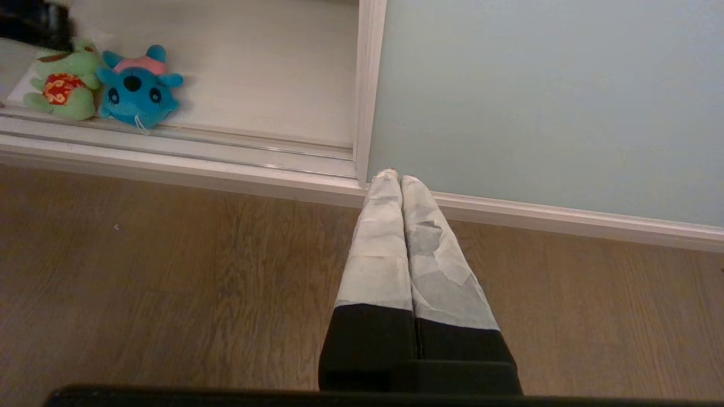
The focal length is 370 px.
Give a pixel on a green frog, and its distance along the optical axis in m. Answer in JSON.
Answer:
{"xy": [61, 84], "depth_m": 0.697}

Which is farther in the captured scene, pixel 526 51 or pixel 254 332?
pixel 254 332

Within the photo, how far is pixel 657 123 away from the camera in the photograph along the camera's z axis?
513 mm

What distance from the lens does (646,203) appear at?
72.1 cm

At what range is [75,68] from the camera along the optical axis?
711 mm

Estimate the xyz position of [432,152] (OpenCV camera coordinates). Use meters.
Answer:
(0.116, -0.088, 0.616)

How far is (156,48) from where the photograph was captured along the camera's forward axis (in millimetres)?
754

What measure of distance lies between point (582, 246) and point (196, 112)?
3.021 ft

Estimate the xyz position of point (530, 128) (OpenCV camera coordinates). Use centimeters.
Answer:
(24.7, -11.3, 53.8)

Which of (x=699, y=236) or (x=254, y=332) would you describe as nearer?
(x=254, y=332)

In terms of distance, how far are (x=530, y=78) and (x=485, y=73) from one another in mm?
57

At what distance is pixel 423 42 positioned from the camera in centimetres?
41.7

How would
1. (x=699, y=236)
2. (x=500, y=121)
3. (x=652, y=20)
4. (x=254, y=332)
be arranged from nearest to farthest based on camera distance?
(x=652, y=20) < (x=500, y=121) < (x=254, y=332) < (x=699, y=236)

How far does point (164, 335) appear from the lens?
25.84 inches

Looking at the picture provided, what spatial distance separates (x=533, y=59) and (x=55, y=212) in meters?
0.91

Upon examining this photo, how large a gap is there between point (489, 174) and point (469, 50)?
0.944 ft

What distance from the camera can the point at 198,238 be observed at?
2.426ft

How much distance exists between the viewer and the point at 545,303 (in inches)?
30.70
